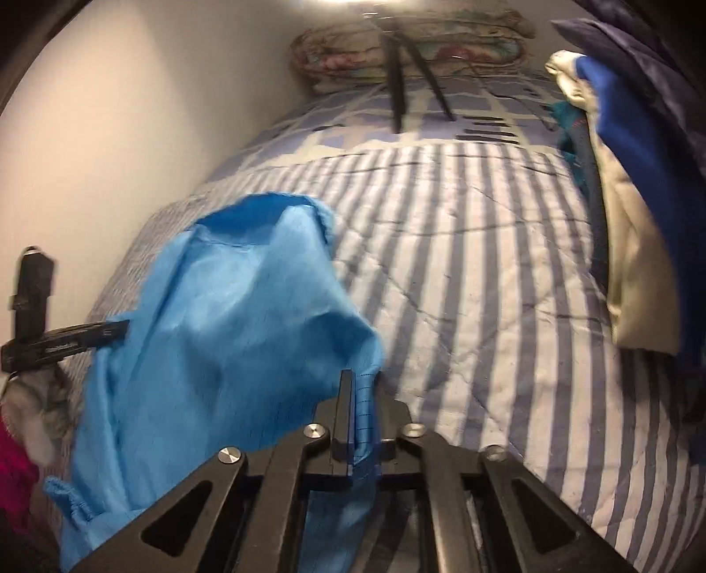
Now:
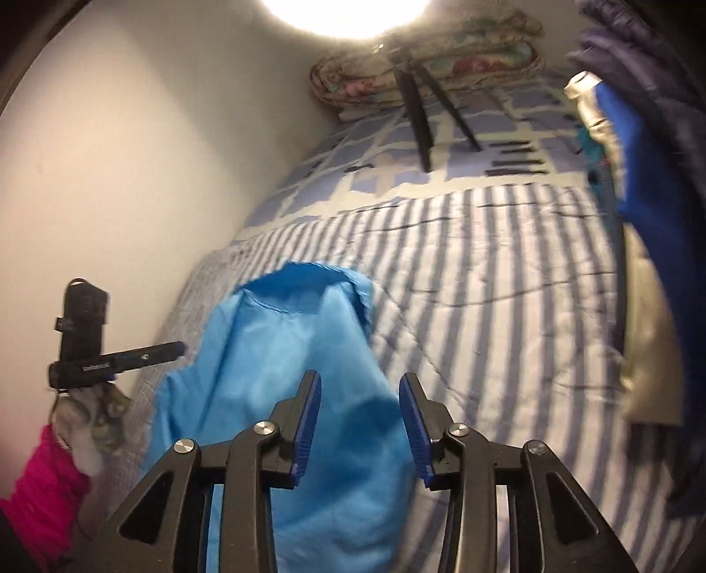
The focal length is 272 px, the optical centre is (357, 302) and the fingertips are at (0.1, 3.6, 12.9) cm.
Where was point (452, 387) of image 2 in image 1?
[423, 310]
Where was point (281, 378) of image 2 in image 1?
[227, 302]
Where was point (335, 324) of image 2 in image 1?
[293, 239]
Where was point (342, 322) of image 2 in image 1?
[301, 239]
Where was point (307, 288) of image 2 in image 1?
[264, 222]
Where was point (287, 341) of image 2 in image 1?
[237, 269]
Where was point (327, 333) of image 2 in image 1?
[283, 247]
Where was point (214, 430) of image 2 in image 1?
[151, 368]
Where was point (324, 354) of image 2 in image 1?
[277, 269]
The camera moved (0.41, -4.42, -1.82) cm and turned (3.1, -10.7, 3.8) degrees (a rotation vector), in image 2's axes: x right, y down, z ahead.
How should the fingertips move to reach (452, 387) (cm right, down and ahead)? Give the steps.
Match in image 1: (423, 310)
Lens distortion: too large to triangulate
Depth ≈ 15.5 cm
Right of the camera ≈ 5.9 cm
Down from the camera ≈ 5.3 cm
Offset = (right, down, depth) - fingertips = (5.9, 5.3, 15.5) - (0.1, 3.6, 12.9) = (5.8, 1.7, 2.6) cm
Is that point where the fingertips would close? no
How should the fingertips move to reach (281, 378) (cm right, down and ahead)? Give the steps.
Match in image 1: (227, 302)
Lens distortion: small
Corrected for the turn = (227, 302) rotated by (-3.1, 10.7, -3.8) degrees = (285, 323)
Disparity in y = 323 - 378 = -55 px
Pixels from centre = 323 - 302 = 21 px
Depth = (focal length * move down - pixels from centre * move ahead) / disparity = (272 * (-4.42) - 21 * (-1.82)) / (-55) = (-1202.24 - (-38.22)) / (-55) = -1164.02 / (-55) = 21.2 cm
Right of the camera ≈ -6.2 cm
Down from the camera ≈ 6.2 cm
Offset = (right, down, depth) - fingertips = (-6.2, 6.2, 21.2) - (0.1, 3.6, 12.9) = (-6.3, 2.6, 8.3) cm
Is that point where the fingertips would close? no
